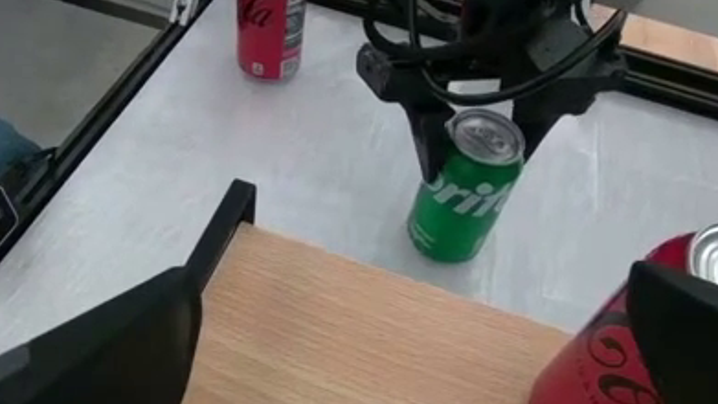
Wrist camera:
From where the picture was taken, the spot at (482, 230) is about 18 inches away.
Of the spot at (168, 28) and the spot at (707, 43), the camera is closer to the spot at (168, 28).
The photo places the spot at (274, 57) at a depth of 23 inches.
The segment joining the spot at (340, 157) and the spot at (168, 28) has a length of 10 inches.
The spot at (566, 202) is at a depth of 22 inches.
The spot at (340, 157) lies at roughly 22 inches from the camera.
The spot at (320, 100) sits 24 inches from the camera.
